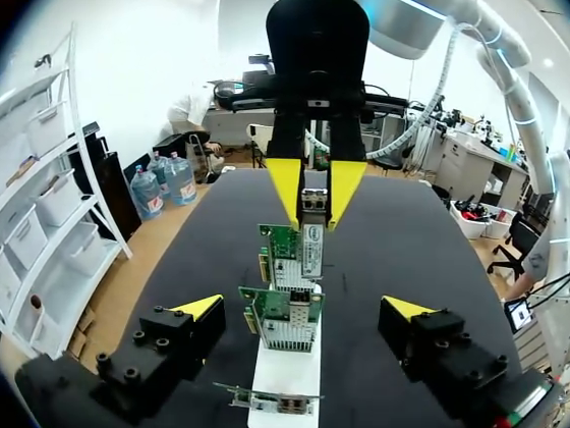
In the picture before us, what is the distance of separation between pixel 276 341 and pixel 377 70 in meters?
3.04

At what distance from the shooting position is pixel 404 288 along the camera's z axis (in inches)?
12.09

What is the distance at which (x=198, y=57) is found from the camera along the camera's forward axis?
7.788ft

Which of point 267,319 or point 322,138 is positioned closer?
point 267,319

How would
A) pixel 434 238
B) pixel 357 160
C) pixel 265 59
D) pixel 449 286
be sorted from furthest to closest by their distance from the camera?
pixel 434 238 > pixel 449 286 > pixel 265 59 > pixel 357 160

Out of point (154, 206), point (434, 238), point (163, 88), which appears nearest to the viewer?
point (434, 238)

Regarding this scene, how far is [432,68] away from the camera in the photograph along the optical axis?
188.3cm

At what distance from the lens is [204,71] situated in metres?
2.53

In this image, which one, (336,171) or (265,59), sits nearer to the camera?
(336,171)

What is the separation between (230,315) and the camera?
0.940 feet

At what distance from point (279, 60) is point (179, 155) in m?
2.43

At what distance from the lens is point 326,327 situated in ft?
0.88

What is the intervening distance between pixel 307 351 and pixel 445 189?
207.9cm

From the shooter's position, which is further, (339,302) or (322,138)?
(322,138)

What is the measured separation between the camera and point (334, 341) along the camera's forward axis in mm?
248

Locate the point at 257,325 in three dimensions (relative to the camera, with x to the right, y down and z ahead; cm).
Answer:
(-2.7, 10.1, 17.6)

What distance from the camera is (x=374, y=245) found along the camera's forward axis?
0.40m

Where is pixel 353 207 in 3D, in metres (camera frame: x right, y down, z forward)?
(0.166, -0.017, 0.501)

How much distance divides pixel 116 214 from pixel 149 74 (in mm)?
1594

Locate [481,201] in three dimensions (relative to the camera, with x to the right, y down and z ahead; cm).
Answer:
(193.8, -14.9, 145.0)

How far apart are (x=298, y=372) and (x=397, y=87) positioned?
10.246 feet

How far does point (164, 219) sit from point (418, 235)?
193.5cm

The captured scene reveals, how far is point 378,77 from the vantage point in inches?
86.80
